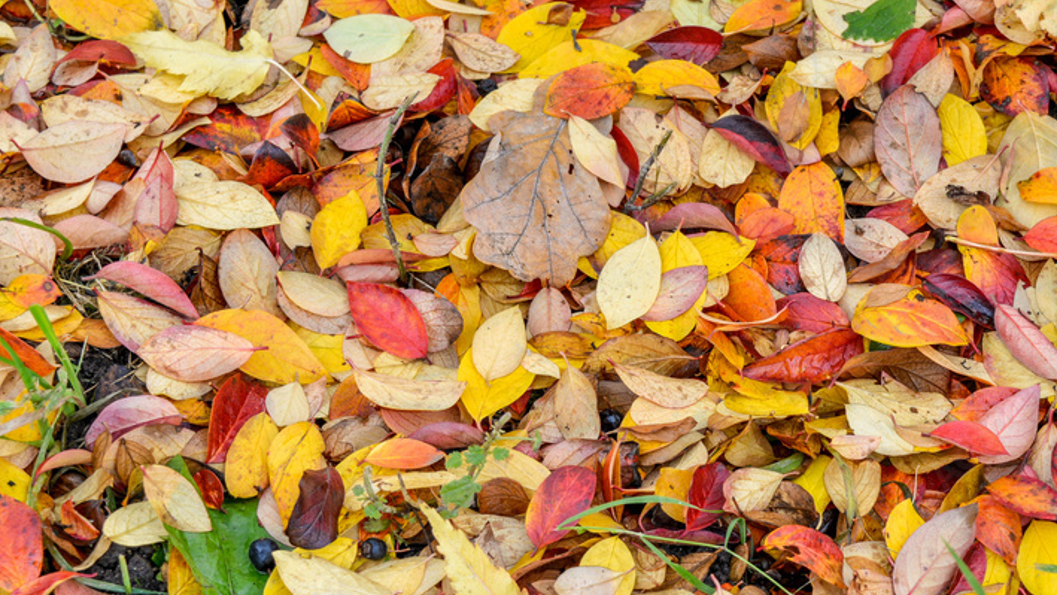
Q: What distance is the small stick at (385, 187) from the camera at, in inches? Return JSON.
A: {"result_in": 17.8}
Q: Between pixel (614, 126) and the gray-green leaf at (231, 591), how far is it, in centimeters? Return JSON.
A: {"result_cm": 23.4}
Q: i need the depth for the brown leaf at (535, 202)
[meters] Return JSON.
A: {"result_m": 0.444}
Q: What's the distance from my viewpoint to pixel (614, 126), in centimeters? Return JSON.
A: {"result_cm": 46.5}
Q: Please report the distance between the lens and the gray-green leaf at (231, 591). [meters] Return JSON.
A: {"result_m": 0.414}
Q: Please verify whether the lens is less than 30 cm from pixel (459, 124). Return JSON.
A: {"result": false}
